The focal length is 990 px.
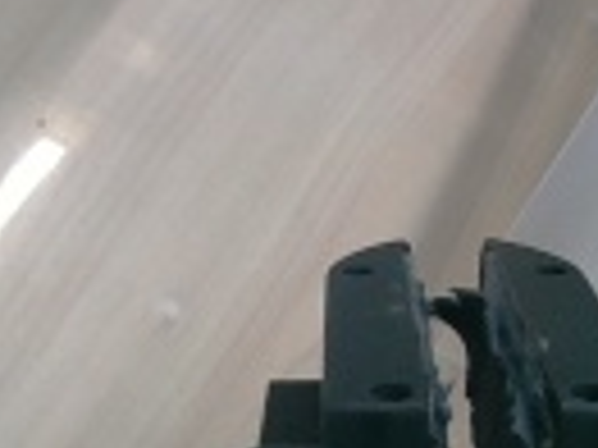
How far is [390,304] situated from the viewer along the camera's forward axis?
0.11m

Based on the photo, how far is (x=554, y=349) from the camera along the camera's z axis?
89 mm

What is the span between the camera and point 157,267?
0.21 meters

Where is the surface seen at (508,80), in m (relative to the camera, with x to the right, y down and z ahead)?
(0.055, -0.037, 0.261)

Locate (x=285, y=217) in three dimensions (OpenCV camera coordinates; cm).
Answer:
(-0.3, -0.1, 22.3)

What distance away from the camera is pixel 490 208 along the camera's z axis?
23.5 centimetres

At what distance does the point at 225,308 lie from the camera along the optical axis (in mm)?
207

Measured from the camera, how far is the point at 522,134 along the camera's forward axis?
250mm

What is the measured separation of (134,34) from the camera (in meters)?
0.24

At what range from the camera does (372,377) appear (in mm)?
90

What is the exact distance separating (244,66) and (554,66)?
8.4 centimetres

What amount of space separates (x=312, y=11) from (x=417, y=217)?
0.07m

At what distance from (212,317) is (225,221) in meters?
0.02

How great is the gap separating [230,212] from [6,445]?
69 millimetres

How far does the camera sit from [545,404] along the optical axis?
8.4cm

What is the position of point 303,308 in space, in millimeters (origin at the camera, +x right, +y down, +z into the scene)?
(1, 18, 210)
